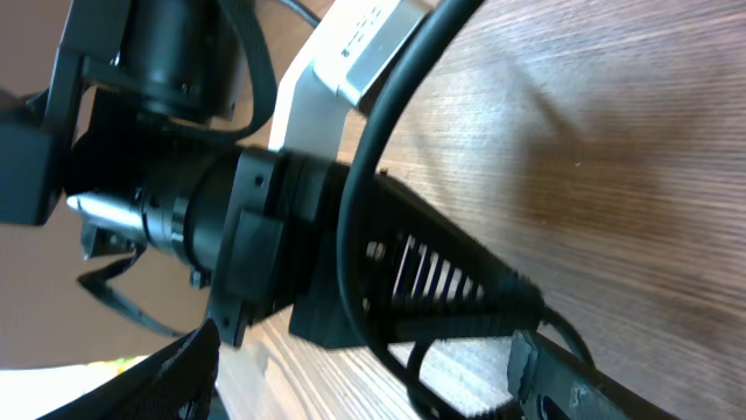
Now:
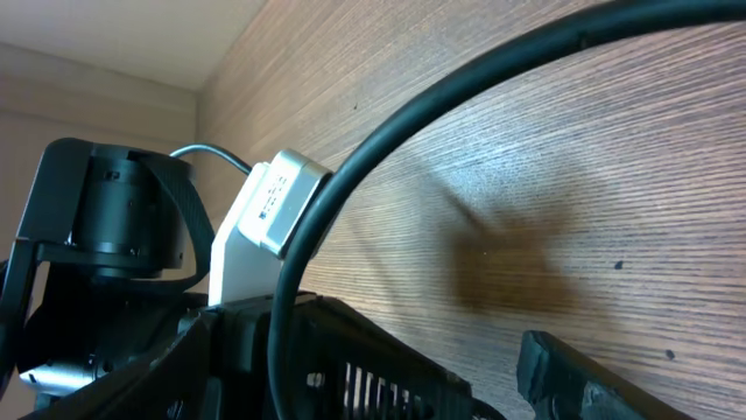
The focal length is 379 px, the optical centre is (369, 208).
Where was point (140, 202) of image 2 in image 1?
[196, 30]
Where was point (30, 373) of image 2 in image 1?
[78, 199]
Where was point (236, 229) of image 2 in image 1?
[310, 68]
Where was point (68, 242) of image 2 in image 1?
[115, 62]
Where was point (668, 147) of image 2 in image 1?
out of view
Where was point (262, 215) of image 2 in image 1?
[345, 52]
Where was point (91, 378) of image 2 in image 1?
[138, 213]
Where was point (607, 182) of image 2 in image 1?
out of view
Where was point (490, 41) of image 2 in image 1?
out of view
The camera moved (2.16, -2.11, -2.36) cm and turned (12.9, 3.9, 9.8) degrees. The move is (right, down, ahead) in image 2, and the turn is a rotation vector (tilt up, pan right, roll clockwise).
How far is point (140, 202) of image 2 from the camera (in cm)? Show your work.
In image 1: (196, 30)
Lens distortion: small
With the camera's turn undone = (196, 30) rotated by (-12.9, -3.9, -9.8) degrees = (157, 153)
Parallax in y = 153 - 202 = -49 px
Pixels from centre = 153 - 208 = -55 px
Depth = (focal length × move down - pixels from centre × move ahead) / parallax = (379 × (-2.11) - (-55) × (-2.36)) / (-49) = (-799.69 - 129.8) / (-49) = -929.49 / (-49) = 19.0 cm
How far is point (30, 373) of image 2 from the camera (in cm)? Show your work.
In image 1: (78, 199)
Lens distortion: small
With the camera's turn undone = (78, 199) rotated by (-12.9, -3.9, -9.8) degrees = (33, 345)
Parallax in y = 345 - 373 = -28 px
Pixels from centre = 345 - 208 = 137 px
Depth = (focal length × move down - pixels from centre × move ahead) / parallax = (379 × (-2.11) - 137 × (-2.36)) / (-28) = (-799.69 - (-323.32)) / (-28) = -476.37 / (-28) = 17.0 cm
